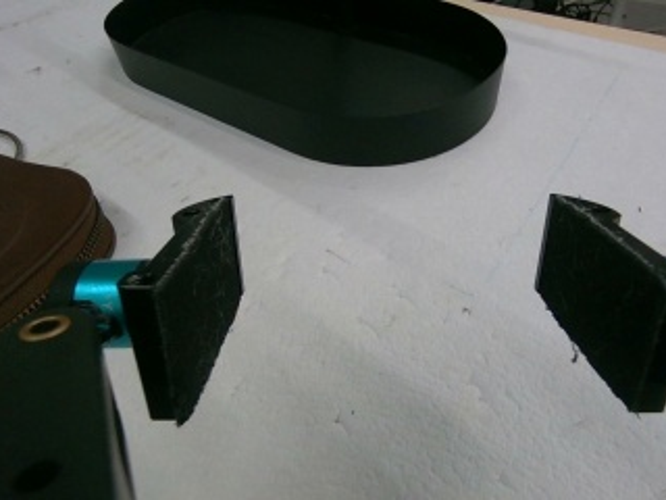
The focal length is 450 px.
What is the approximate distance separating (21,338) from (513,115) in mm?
256

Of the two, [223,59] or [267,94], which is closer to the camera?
[267,94]

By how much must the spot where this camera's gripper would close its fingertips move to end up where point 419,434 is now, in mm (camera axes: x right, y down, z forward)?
(13, 52, 30)

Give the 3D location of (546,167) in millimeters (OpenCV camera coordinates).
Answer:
(107, -41, 222)

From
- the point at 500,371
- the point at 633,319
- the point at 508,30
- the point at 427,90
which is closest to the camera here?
the point at 633,319

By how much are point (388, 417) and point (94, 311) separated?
0.10 meters

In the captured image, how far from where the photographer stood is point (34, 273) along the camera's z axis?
0.568 feet

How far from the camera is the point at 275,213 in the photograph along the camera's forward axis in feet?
0.71

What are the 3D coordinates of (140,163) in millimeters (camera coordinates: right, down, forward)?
(-107, -48, 257)

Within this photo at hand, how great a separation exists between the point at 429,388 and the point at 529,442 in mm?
34

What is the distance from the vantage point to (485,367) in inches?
6.07

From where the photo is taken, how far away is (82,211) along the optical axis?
193mm

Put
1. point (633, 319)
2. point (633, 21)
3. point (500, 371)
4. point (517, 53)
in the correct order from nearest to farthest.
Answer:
point (633, 319)
point (500, 371)
point (517, 53)
point (633, 21)

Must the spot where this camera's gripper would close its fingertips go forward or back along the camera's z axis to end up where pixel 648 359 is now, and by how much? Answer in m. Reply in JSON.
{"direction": "back", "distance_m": 0.038}

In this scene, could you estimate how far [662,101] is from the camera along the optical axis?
0.25 metres

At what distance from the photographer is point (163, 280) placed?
0.250 ft

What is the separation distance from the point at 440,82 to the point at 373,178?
104mm

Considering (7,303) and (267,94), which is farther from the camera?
(267,94)

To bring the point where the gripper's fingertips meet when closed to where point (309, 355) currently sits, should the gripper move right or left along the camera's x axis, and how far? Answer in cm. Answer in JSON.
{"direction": "left", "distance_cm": 2.2}

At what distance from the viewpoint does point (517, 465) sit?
0.433 ft

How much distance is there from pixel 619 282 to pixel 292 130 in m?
0.19

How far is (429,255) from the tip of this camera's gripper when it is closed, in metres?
0.08

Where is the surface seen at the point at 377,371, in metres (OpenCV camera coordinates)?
(0.016, 0.043, 0.157)

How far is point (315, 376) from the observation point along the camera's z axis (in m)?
0.16

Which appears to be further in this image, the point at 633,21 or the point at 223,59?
the point at 633,21

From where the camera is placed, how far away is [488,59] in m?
0.28
